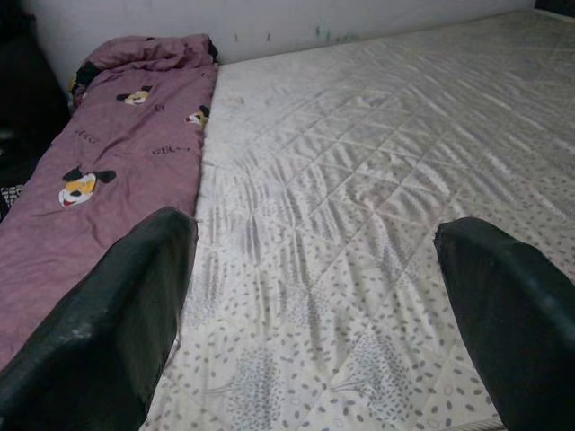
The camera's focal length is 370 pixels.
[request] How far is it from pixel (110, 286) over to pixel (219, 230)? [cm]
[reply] 60 cm
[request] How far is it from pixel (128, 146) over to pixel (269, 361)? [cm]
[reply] 68 cm
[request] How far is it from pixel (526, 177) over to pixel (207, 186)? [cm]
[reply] 61 cm
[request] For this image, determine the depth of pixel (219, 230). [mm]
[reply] 658 mm
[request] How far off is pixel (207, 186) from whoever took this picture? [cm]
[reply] 77 cm
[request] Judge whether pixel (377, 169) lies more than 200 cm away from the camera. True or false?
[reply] False
